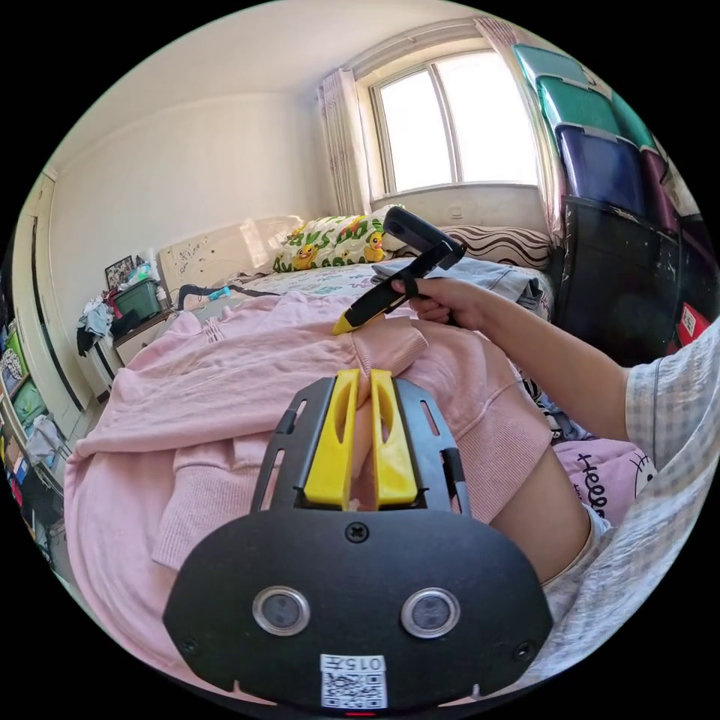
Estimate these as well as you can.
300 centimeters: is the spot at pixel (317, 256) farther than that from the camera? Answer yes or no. no
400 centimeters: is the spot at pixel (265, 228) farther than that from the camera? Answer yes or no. no
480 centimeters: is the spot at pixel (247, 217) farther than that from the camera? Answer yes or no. no
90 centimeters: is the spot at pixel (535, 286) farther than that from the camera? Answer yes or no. no
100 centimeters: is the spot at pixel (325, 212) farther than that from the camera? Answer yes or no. yes
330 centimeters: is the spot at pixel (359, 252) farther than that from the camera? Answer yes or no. no
